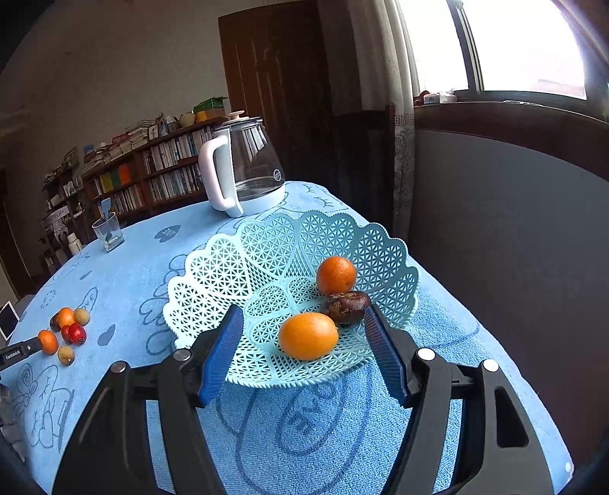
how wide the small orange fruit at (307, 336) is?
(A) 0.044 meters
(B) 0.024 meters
(A)
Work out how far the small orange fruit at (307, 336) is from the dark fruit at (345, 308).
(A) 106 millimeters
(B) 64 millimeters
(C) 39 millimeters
(C)
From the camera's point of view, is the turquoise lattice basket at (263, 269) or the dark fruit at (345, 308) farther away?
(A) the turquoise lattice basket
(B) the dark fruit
(A)
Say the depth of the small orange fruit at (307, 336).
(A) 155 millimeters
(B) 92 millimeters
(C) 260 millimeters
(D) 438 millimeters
(A)
